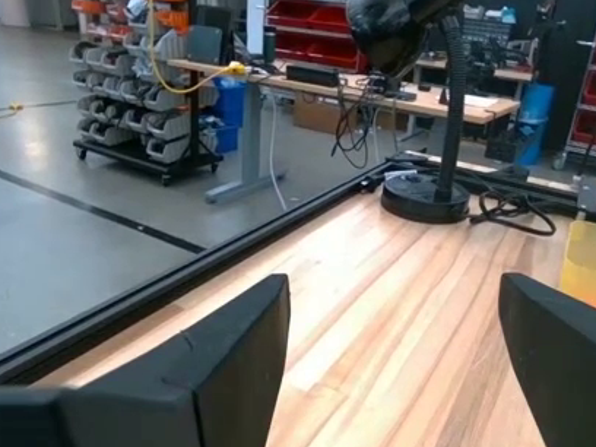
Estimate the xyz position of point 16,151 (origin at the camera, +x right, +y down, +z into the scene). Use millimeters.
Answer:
(-2006, -523, 3646)

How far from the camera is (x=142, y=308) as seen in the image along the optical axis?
40.8 centimetres

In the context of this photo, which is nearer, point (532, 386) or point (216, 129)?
point (532, 386)

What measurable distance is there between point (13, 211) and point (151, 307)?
2.694 m

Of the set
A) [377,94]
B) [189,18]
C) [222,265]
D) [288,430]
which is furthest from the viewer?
[189,18]

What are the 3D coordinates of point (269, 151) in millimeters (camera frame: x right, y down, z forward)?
(-215, -579, 3834)

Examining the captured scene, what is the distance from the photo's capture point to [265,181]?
3.285m

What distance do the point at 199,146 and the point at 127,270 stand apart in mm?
1378

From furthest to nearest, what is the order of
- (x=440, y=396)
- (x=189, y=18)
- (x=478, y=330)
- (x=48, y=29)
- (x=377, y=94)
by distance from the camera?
(x=48, y=29) > (x=189, y=18) > (x=377, y=94) > (x=478, y=330) > (x=440, y=396)

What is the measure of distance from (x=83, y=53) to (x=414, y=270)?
339.0 cm

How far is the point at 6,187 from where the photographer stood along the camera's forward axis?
302.4cm

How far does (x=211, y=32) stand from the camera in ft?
8.825

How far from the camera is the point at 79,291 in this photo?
2.014m

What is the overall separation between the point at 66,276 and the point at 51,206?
83.1cm

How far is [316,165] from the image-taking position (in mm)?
3720

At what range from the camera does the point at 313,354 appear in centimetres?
36.8

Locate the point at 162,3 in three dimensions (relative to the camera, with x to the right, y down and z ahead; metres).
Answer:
(-0.780, -1.287, 2.848)

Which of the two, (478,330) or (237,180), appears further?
(237,180)

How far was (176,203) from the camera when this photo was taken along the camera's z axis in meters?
2.931

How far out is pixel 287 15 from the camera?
5.449m

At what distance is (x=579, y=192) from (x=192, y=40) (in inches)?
100.19

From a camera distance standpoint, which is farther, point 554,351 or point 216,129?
point 216,129

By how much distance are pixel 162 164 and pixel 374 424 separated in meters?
3.086
